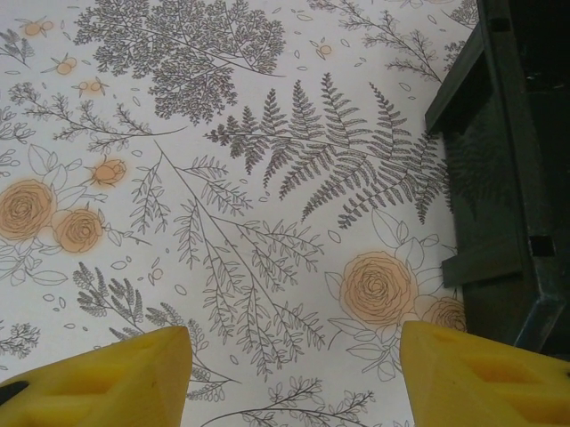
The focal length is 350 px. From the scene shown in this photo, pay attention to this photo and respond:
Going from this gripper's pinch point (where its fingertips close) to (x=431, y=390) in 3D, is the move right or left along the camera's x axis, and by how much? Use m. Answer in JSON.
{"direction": "right", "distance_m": 0.029}

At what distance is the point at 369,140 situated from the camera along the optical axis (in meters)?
0.212

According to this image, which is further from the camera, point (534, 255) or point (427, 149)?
point (427, 149)

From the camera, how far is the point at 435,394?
0.073m

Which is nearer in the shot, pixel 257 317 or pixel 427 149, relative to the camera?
pixel 257 317

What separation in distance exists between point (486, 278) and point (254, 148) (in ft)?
0.468

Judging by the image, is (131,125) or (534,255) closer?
(534,255)

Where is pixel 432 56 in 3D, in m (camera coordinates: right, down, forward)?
(0.095, -0.104, 0.228)

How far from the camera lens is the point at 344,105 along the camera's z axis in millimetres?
220

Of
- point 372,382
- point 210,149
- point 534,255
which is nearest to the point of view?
point 534,255

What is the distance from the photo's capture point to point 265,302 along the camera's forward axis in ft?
0.611

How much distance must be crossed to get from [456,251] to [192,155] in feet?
0.537

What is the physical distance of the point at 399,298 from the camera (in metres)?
0.183

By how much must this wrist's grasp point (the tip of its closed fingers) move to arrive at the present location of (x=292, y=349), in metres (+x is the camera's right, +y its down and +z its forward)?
(0.001, 0.035, 0.085)

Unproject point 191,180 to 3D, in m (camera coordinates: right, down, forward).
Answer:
(-0.058, -0.021, 0.210)

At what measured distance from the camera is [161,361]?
76 millimetres

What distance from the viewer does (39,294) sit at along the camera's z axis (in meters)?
0.194

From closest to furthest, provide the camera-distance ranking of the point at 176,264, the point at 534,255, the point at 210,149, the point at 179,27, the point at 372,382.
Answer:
the point at 534,255 → the point at 372,382 → the point at 176,264 → the point at 210,149 → the point at 179,27

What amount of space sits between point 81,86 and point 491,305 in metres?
0.276

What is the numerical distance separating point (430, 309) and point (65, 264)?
205 mm

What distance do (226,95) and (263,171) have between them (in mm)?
60

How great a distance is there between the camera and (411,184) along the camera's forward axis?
0.202m

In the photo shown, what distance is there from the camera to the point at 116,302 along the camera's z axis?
190mm

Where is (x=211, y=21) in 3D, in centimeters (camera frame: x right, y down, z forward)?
(-5.5, -13.8, 24.6)

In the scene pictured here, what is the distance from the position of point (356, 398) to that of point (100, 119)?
0.227 m

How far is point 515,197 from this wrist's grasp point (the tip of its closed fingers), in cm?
8.9

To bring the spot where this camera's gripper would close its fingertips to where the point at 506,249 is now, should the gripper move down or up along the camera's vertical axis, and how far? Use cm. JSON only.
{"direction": "up", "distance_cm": 2.1}
